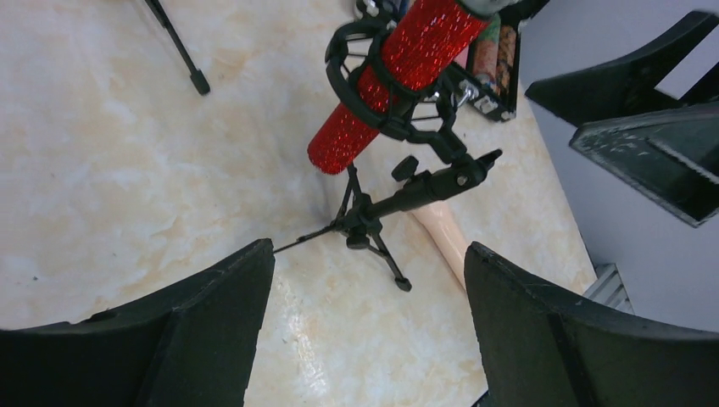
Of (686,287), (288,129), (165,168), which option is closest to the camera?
(165,168)

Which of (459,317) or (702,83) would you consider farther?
(459,317)

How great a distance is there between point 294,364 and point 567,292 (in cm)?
29.8

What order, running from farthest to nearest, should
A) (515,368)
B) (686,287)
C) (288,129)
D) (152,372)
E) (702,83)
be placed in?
(686,287) > (288,129) > (702,83) > (515,368) > (152,372)

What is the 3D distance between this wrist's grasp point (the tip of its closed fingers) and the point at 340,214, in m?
0.233

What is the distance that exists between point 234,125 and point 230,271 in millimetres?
282

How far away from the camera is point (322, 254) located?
1.239ft

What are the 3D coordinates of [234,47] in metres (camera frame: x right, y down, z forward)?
(-0.135, -0.161, 0.376)

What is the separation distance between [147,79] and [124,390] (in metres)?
0.334

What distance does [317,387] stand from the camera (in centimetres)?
34.3

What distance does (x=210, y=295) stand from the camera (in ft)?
0.302

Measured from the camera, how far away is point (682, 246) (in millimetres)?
625

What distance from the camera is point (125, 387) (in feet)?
0.200

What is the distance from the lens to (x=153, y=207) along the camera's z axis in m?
0.302

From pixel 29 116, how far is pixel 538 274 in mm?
635

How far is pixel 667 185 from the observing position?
0.194 metres

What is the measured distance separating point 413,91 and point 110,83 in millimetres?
259

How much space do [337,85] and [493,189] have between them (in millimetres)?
405

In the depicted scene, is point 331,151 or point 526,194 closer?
point 331,151

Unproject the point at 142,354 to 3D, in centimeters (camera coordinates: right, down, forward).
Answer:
(-4.0, 2.7, 6.5)

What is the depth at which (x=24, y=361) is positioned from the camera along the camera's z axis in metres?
0.046

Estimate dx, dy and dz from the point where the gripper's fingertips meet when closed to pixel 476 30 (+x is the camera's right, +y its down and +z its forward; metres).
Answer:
(0.060, -0.111, 0.045)

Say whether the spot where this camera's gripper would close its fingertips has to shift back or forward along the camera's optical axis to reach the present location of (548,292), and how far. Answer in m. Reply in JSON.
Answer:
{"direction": "back", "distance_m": 0.058}

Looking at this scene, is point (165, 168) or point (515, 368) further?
point (165, 168)

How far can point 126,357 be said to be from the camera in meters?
0.061

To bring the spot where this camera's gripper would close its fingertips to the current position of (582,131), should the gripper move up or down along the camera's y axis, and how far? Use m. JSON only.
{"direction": "up", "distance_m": 0.058}

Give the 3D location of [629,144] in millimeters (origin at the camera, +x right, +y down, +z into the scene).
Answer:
(138, -31, 189)
